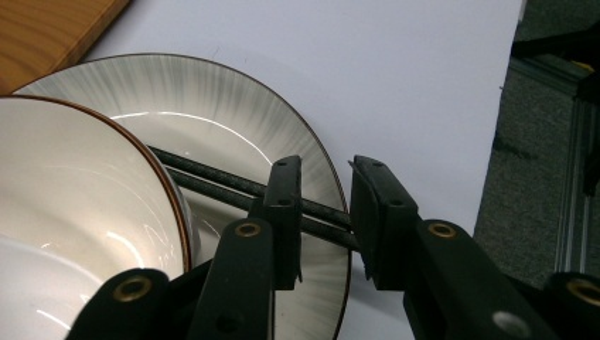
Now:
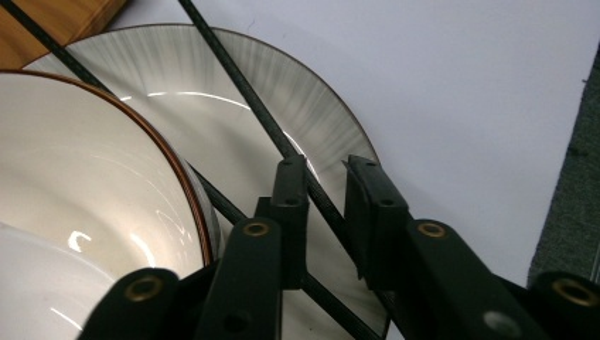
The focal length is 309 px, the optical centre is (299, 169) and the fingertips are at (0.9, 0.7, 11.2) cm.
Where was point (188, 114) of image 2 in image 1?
[160, 131]
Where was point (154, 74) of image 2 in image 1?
[128, 97]
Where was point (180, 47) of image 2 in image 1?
[152, 73]
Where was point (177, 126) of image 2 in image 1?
[151, 143]
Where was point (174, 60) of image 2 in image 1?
[147, 84]
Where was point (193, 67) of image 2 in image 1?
[164, 90]
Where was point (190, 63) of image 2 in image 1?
[161, 86]
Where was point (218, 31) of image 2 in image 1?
[186, 59]
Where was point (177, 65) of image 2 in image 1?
[150, 89]
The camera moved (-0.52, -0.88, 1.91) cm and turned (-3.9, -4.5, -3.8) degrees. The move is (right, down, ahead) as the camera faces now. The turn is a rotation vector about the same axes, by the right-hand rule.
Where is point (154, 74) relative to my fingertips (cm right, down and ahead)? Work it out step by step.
Same point in image 1: (128, 97)
Lens distortion: small
Corrected for the turn = (128, 97) rotated by (3.9, 4.5, 3.8) degrees = (161, 67)
Disparity in x = 161 - 154 = 7 px, too small to triangulate
Depth by eye ~ 14.1 cm
Right of the camera = (x - centre x) * depth / focal length = (154 - 299) * 14.1 / 309 = -6.6 cm
Down from the camera = (y - centre y) * depth / focal length = (74 - 169) * 14.1 / 309 = -4.3 cm
From the fingertips = (right, down, depth) - fingertips = (-6.6, -4.3, 14.1) - (0.9, 0.7, 11.2) = (-7.5, -5.0, 2.9) cm
Would closing now pinch that exact spot? no
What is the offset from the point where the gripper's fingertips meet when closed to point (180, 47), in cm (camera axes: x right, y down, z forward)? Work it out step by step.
Same point in image 1: (152, 73)
Lens distortion: small
Corrected for the turn = (152, 73) rotated by (3.9, 4.5, 3.8) degrees = (185, 44)
Disparity in x = 185 - 180 = 5 px, too small to triangulate
Depth by eye ~ 13.5 cm
Right of the camera = (x - centre x) * depth / focal length = (180 - 299) * 13.5 / 309 = -5.2 cm
Down from the camera = (y - centre y) * depth / focal length = (47 - 169) * 13.5 / 309 = -5.3 cm
From the fingertips = (right, down, depth) - fingertips = (-5.2, -5.3, 13.5) - (0.9, 0.7, 11.2) = (-6.1, -6.0, 2.3) cm
Would closing now pinch that exact spot? no
